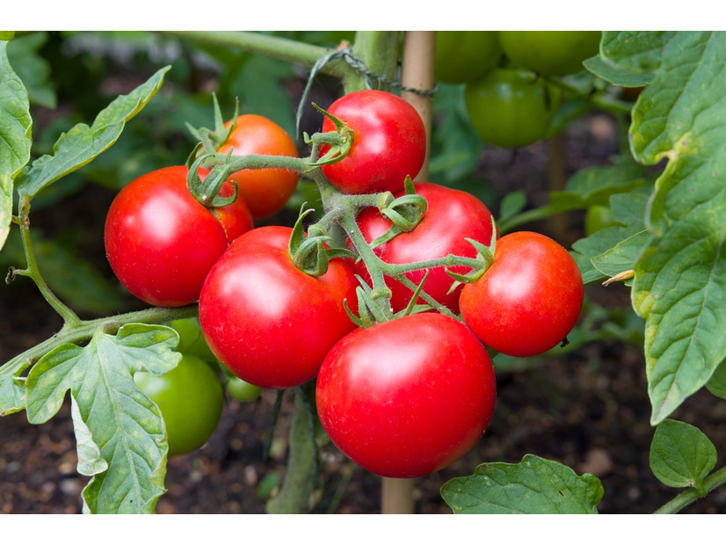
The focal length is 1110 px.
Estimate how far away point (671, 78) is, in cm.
37.4
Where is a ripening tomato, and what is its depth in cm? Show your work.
Pixel: (407, 394)
Edges: (319, 415), (493, 373)
Size in pixels = √((493 - 319)² + (415 - 373)²) = 179 px
True size ≈ 6.4 cm
Distance from the camera = focal length · true size / size in pixels = 1110 · 6.4 / 179 = 39.7 cm
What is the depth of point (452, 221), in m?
0.433
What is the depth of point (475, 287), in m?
0.407
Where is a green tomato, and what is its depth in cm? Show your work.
Pixel: (185, 402)
Edges: (182, 356), (196, 448)
Size in pixels = √((196 - 182)² + (448 - 356)²) = 93 px
True size ≈ 4.2 cm
Distance from the camera = focal length · true size / size in pixels = 1110 · 4.2 / 93 = 50.1 cm
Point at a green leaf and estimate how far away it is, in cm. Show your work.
Pixel: (111, 413)
Edges: (97, 332), (127, 512)
Size in pixels = √((127 - 97)² + (512 - 332)²) = 182 px
True size ≈ 6.9 cm
Distance from the camera = focal length · true size / size in pixels = 1110 · 6.9 / 182 = 42.1 cm
